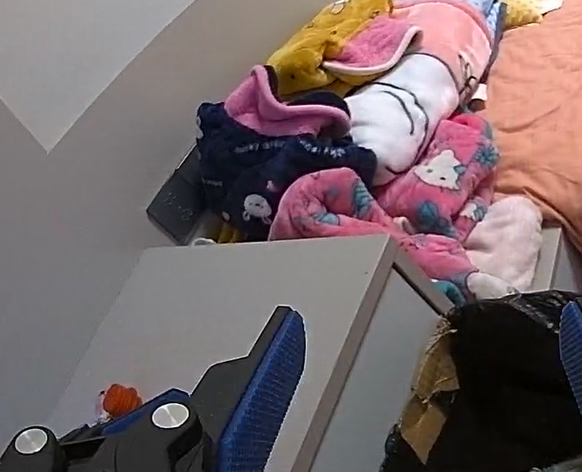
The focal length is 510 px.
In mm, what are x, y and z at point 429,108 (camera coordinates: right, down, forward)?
(225, -211, 803)

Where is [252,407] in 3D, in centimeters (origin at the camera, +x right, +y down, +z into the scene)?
(-0.9, 3.2, 9.4)

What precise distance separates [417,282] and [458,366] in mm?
95

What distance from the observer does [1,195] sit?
65.6cm

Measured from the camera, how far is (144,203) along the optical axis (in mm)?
811

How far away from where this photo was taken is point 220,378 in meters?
0.10

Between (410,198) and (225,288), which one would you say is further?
(410,198)

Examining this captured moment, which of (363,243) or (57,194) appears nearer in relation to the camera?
(363,243)

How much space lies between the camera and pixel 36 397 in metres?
0.67

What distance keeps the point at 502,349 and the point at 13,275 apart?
25.43 inches

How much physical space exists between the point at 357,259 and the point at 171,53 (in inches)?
23.31

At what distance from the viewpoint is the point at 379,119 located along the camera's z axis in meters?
0.76

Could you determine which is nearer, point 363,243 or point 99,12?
point 363,243

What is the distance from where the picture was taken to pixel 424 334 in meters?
0.45

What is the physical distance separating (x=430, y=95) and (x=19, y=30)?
27.16 inches

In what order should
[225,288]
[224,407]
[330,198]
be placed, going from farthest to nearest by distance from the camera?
[330,198], [225,288], [224,407]

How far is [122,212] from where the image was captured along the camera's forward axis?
30.94 inches

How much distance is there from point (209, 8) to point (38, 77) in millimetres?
360

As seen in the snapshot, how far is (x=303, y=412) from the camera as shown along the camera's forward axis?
1.201 feet

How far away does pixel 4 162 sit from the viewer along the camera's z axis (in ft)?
2.16

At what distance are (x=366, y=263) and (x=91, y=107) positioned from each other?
1.807 ft

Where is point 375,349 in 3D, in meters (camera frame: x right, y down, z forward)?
(0.067, 0.093, 0.408)

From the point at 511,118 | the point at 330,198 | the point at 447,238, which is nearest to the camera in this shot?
the point at 330,198
